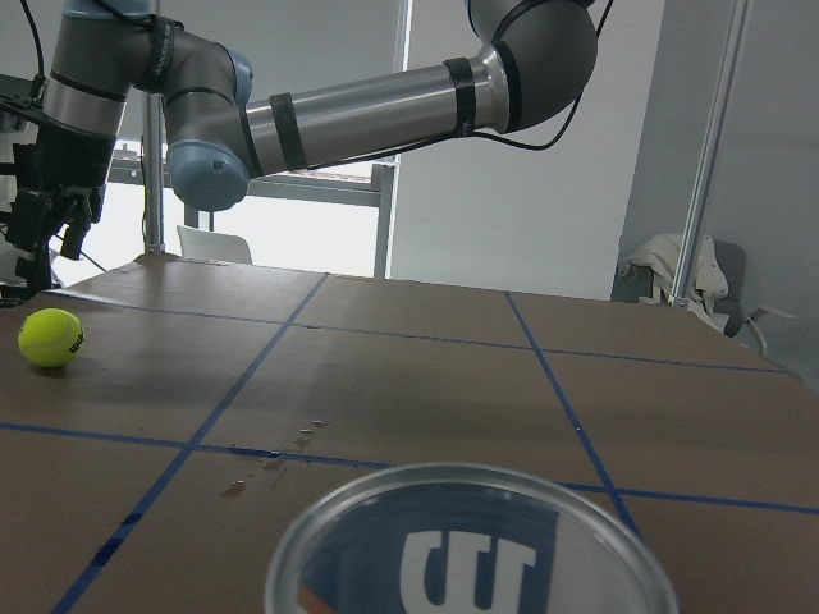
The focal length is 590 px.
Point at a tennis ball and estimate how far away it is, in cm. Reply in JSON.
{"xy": [49, 339], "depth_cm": 67.3}
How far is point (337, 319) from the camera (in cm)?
99.6
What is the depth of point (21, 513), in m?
0.44
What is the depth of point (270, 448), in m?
0.57
